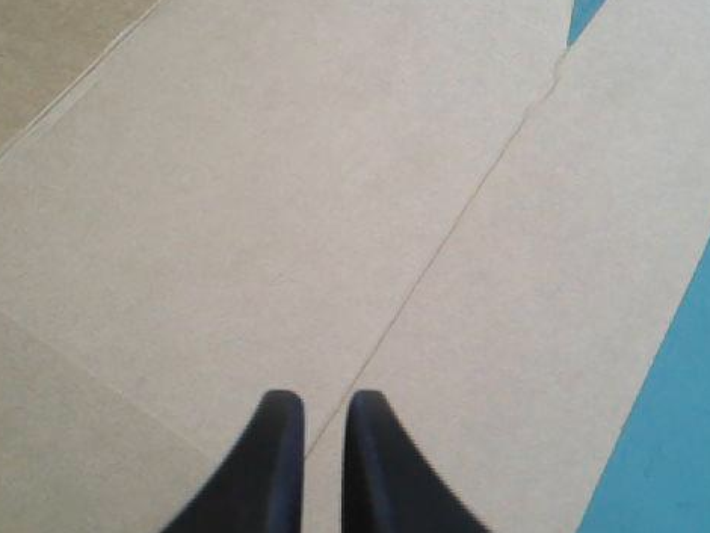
Between the point at 169,500 and the flat lid near 210,221, the distance is 12.1 cm.
The flat lid near 210,221 has a depth from the camera of 33.4 cm.
The depth of the point at 635,346 is 32.6 cm.
Of the two, the point at 627,240 and the point at 697,530, the farther is the point at 627,240.
From the look of it, the point at 0,388 is 29.3 cm from the camera.
